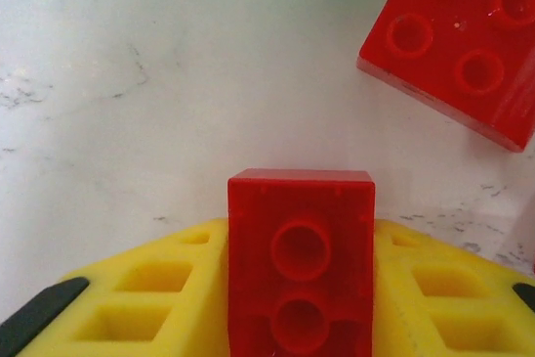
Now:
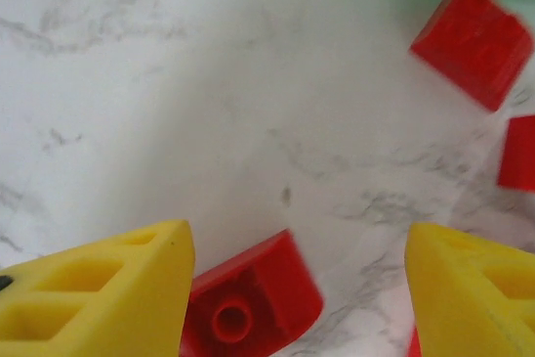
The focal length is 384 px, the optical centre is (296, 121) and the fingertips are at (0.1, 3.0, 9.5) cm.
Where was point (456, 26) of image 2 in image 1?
[403, 27]
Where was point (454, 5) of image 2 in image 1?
out of view
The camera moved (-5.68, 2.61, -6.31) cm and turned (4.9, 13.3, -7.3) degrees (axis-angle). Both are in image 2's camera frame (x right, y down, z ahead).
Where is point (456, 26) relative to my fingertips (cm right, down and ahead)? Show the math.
Match in image 1: (403, 27)
Lens distortion: small
Corrected for the turn = (403, 27) rotated by (-4.9, -13.3, 7.3) degrees = (319, 72)
Parallax in x = 319 − 456 = -137 px
Pixels from centre = 319 − 296 = 23 px
Depth = (focal length × move right − pixels from centre × move ahead) ÷ parallax = (384 × (-5.68) − 23 × (-6.31)) ÷ (-137) = (-2181.12 − (-145.13)) ÷ (-137) = -2035.99 ÷ (-137) = 14.9 cm
Right of the camera = (x − centre x) × depth ÷ focal length = (456 − 296) × 14.9 ÷ 384 = 6.2 cm
Down from the camera = (y − centre y) × depth ÷ focal length = (26 − 121) × 14.9 ÷ 384 = -3.7 cm
From the fingertips = (right, down, depth) − fingertips = (6.2, -3.7, 14.9) − (0.1, 3.0, 9.5) = (6.1, -6.7, 5.4) cm
If I closed now, would that point be between the fingertips? no
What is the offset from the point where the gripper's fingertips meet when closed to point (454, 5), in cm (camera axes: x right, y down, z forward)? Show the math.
Match in image 1: out of view, so can't triangulate
Depth ≈ 15.2 cm
Right of the camera = (x − centre x) × depth ÷ focal length = (454 − 296) × 15.2 ÷ 384 = 6.3 cm
Down from the camera = (y − centre y) × depth ÷ focal length = (5 − 121) × 15.2 ÷ 384 = -4.6 cm
From the fingertips = (right, down, depth) − fingertips = (6.3, -4.6, 15.2) − (0.1, 3.0, 9.5) = (6.2, -7.6, 5.7) cm
If I closed now, would that point be between the fingertips? no
